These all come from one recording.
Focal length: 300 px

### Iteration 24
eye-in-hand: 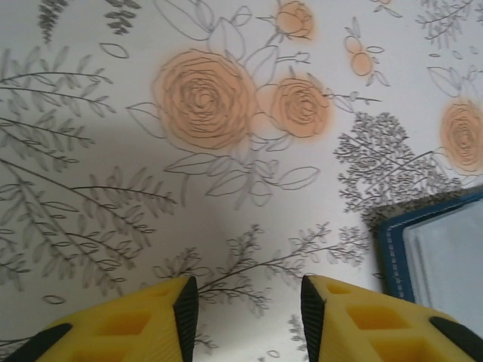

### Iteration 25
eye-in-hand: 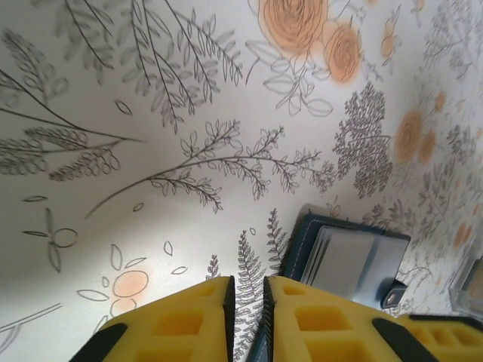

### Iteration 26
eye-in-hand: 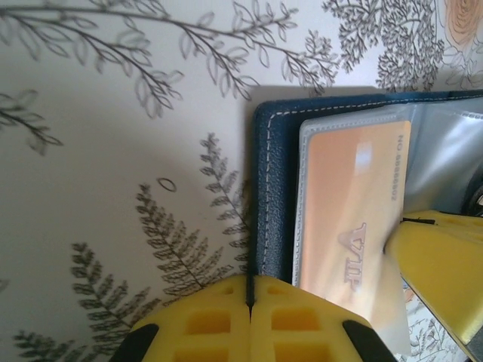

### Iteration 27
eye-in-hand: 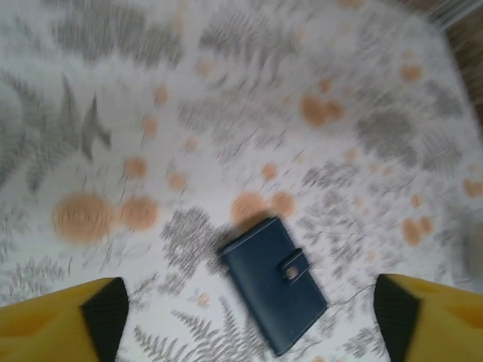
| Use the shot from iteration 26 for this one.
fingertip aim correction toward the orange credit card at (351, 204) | right 3 centimeters, up 2 centimeters |
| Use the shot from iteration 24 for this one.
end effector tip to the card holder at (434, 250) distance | 9 centimeters |
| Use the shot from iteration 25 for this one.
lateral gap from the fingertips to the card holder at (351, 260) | right 7 centimeters |
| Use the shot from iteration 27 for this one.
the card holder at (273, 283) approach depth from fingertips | 13 centimeters |
